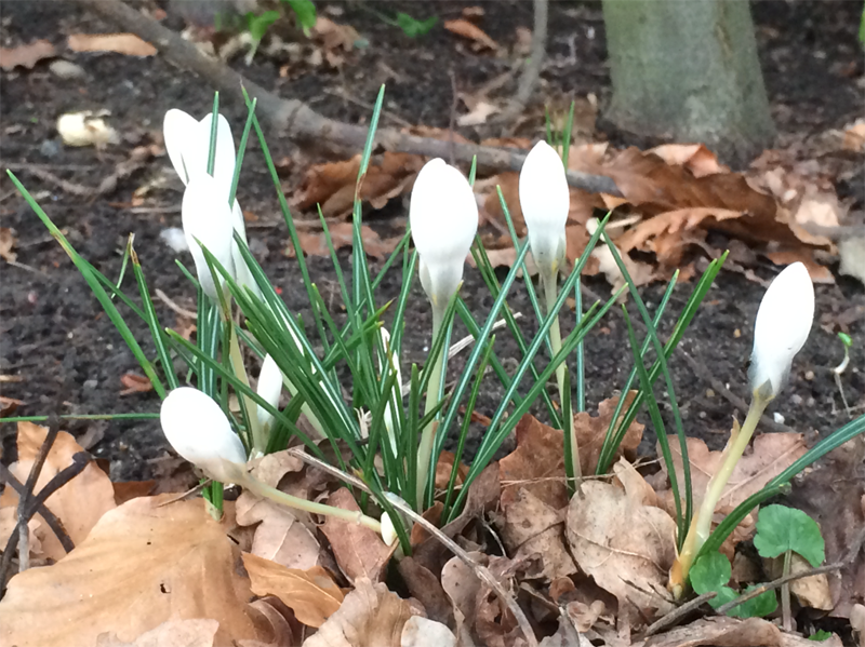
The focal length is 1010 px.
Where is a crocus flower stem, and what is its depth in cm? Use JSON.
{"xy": [560, 374], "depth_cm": 29.9}
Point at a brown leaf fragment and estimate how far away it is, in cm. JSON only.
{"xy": [624, 541], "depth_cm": 29.7}
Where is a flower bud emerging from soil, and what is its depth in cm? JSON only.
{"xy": [442, 228], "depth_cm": 25.9}
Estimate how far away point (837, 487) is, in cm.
30.7
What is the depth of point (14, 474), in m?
0.341
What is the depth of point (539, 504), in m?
0.307
